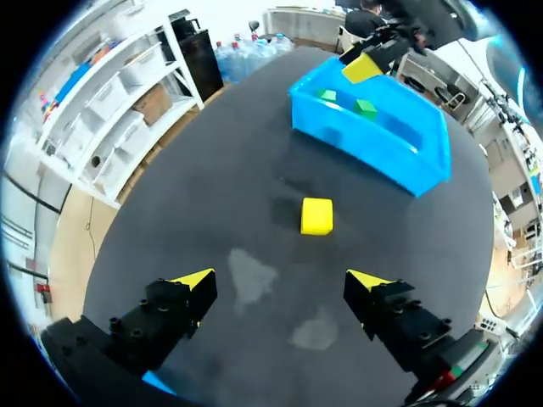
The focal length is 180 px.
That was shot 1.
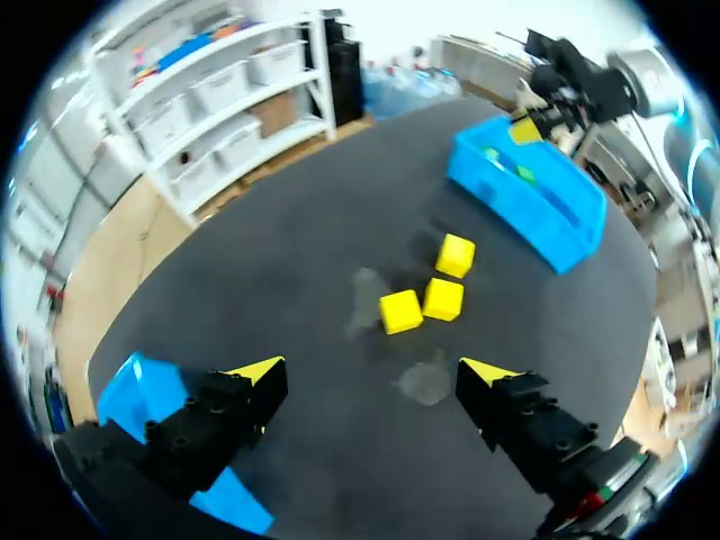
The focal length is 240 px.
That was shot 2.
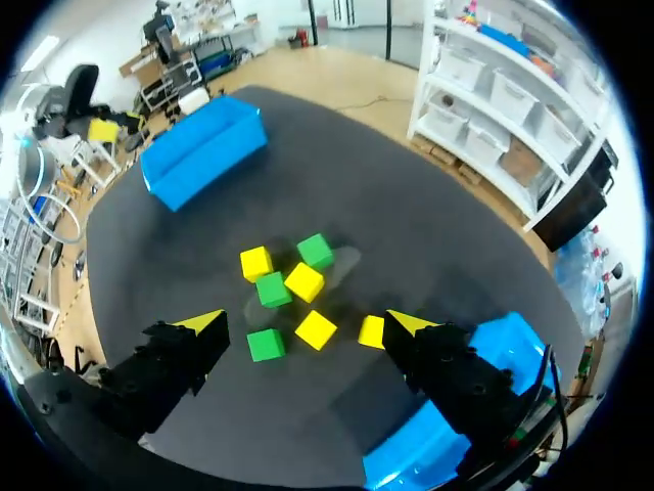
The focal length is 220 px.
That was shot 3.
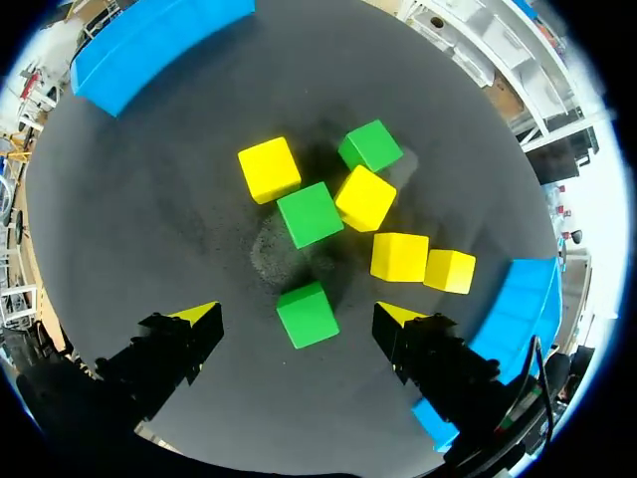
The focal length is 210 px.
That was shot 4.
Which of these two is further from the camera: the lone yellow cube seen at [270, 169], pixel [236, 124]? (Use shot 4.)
Farther: pixel [236, 124]
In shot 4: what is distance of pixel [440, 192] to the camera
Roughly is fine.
The depth is 15 cm.
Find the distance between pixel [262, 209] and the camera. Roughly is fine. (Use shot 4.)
I'd estimate 14 cm.
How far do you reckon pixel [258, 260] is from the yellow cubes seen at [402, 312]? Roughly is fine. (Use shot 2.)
I'd say 18 cm.
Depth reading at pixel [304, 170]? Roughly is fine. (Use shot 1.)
23 cm.
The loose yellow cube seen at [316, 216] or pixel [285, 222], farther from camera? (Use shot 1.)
Pixel [285, 222] is more distant.
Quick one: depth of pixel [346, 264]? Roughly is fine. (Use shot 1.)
About 19 cm from the camera.
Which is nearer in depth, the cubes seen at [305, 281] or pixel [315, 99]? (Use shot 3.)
Looks like the cubes seen at [305, 281].
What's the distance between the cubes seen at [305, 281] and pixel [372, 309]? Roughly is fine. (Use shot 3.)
Around 8 cm, point to point.
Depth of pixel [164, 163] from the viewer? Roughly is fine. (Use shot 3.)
Its depth is about 37 cm.
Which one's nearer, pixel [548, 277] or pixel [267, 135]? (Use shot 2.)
That's pixel [548, 277].
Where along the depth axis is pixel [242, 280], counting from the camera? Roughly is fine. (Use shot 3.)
Estimated at 26 cm.
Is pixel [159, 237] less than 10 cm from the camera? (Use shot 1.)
no
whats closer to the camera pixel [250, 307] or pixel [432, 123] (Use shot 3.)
Pixel [250, 307].
